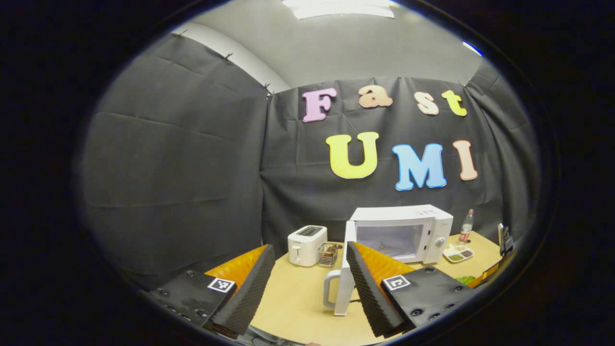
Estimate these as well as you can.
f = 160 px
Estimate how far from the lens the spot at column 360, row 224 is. 54.4 cm.
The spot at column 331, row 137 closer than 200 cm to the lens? Yes.
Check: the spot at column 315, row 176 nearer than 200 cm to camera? Yes.
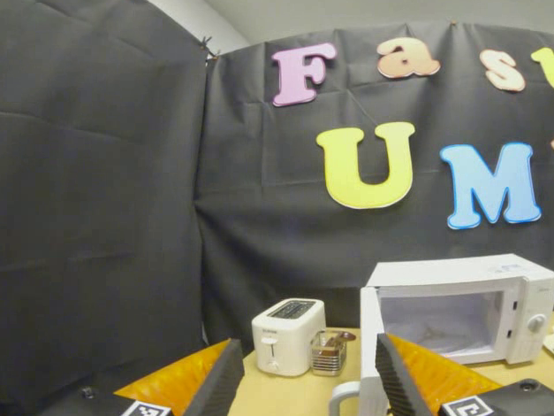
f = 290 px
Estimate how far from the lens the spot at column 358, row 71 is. 100.3 cm.
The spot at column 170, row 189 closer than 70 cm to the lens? No.
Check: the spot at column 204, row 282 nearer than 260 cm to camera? Yes.
